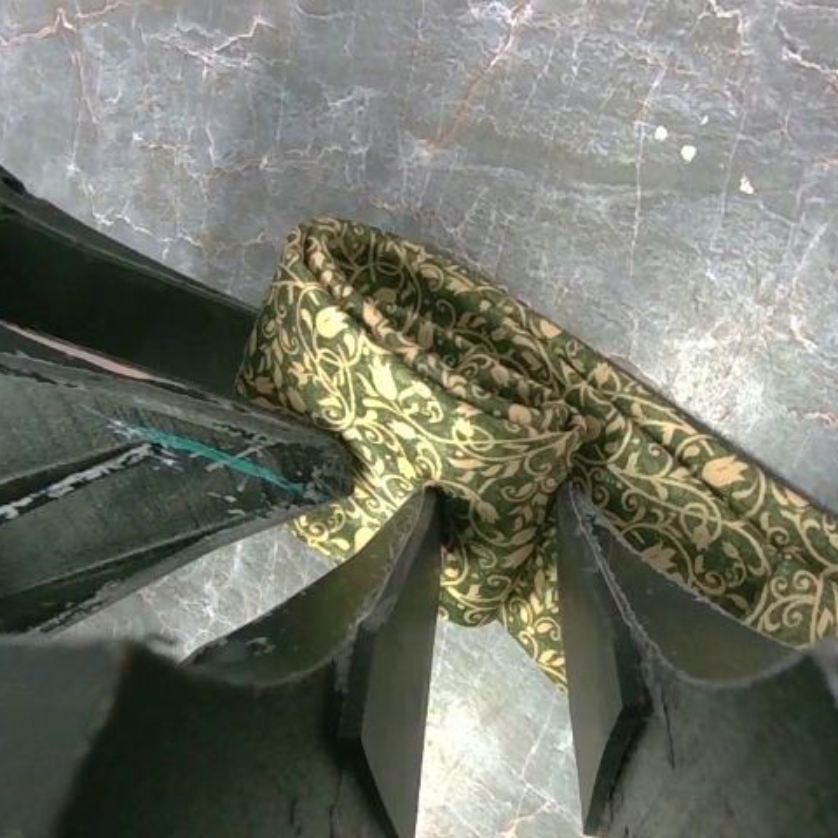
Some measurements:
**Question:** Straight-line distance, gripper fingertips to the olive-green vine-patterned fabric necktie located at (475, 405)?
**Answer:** 26 millimetres

